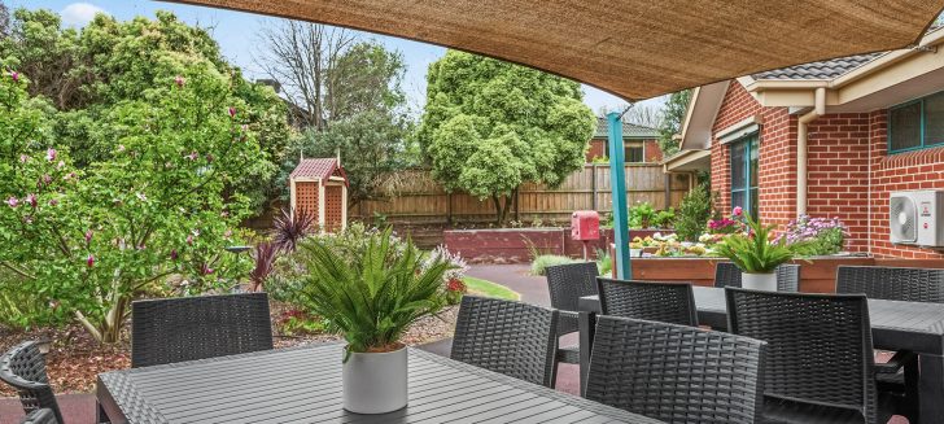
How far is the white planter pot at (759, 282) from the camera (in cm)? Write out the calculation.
Edge pixels: (741, 281), (777, 281)
True span ≈ 17.6 cm
Span in the image = 777 − 741 = 36 px
Focal length ≈ 660 px
Depth = focal length × true span / span in the image = 660 × 17.6 / 36 = 322.7 cm
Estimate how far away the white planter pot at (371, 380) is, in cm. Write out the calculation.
Edge pixels: (375, 352), (375, 414)
True span ≈ 15.4 cm
Span in the image = 414 − 352 = 62 px
Depth = focal length × true span / span in the image = 660 × 15.4 / 62 = 163.9 cm
